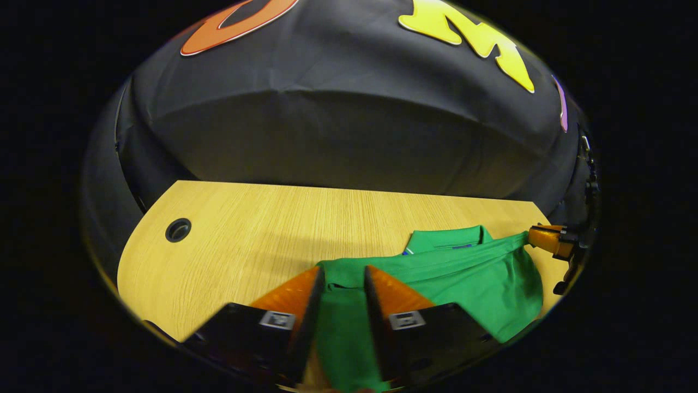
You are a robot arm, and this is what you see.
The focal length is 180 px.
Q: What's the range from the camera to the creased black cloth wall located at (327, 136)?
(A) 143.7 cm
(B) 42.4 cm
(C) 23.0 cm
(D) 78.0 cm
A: C
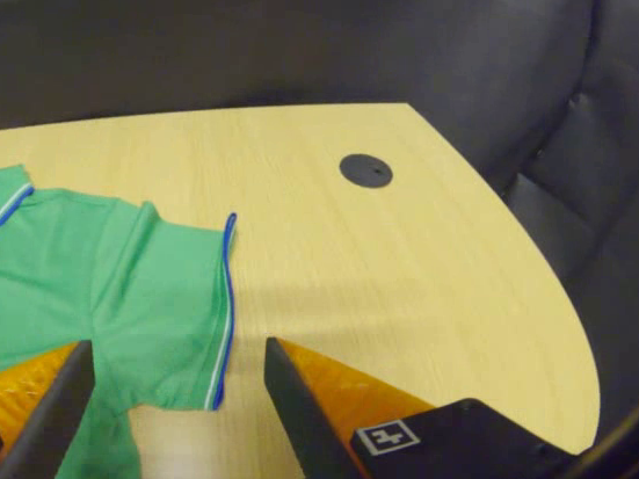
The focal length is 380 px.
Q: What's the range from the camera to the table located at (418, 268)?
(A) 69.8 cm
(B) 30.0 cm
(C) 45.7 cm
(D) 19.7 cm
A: B
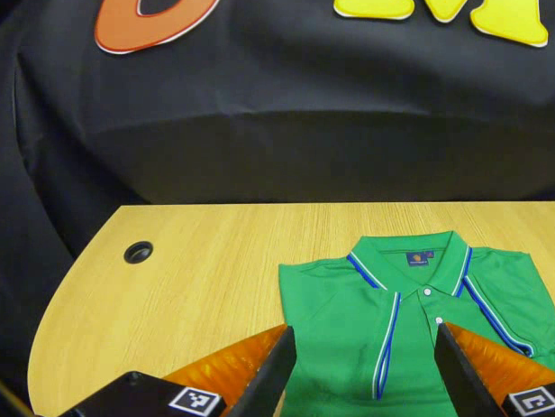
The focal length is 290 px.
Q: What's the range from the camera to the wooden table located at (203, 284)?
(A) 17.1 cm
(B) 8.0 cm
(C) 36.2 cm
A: C
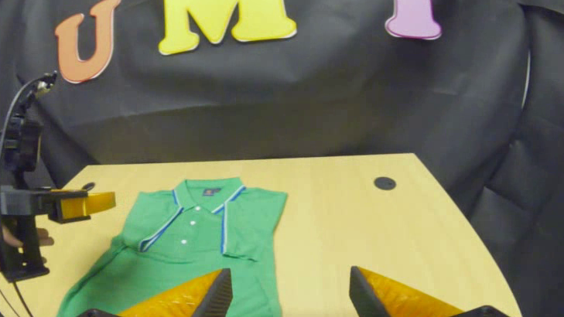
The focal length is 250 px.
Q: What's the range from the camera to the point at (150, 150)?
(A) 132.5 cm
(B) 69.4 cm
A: B
